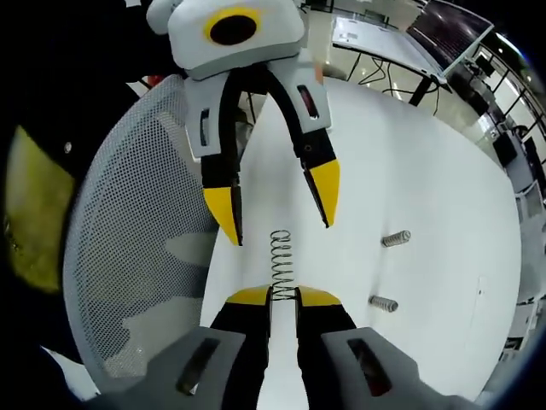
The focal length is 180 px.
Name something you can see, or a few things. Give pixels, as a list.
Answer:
- spring [281,257]

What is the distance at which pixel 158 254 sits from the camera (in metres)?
0.202

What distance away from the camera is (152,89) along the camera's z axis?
0.134 meters

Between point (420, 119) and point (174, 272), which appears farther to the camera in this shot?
point (420, 119)

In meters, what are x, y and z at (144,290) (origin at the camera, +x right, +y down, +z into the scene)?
(-0.185, 0.112, 0.176)

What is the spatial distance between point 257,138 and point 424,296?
1.315 ft

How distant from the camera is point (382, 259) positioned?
0.748 ft

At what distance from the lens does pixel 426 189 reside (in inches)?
10.40

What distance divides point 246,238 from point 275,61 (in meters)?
0.211

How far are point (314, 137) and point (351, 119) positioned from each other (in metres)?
0.276

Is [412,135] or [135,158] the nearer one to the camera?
[135,158]

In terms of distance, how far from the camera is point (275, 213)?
253 millimetres

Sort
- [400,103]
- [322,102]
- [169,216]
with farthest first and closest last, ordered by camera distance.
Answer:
[400,103] → [169,216] → [322,102]

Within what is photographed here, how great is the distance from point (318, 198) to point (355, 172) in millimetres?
188

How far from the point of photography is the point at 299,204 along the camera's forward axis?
257 mm

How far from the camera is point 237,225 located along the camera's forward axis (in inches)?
5.04

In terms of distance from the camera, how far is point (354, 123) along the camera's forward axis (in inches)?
12.22

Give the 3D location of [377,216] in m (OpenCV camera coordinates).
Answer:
(0.149, 0.012, 0.249)
